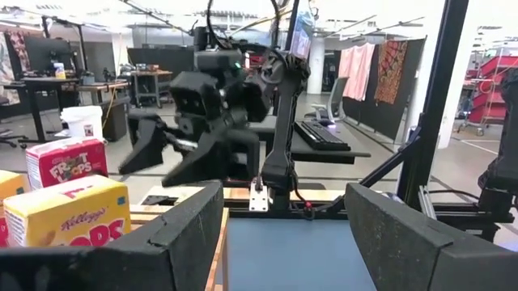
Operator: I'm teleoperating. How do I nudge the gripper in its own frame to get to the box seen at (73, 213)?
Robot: Left by 150 mm, down by 56 mm, forward by 67 mm
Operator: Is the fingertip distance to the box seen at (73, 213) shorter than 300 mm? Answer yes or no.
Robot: Yes
